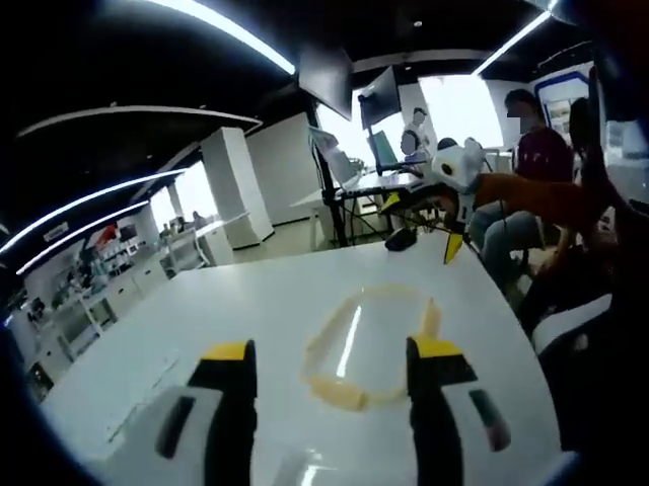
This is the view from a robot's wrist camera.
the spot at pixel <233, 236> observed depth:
4270 mm
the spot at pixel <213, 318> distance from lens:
466 mm
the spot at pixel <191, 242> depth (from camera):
2213 mm
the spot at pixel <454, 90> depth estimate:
2813 mm
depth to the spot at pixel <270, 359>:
289 mm
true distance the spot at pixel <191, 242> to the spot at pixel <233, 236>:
2092 mm
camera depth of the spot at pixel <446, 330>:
247 mm
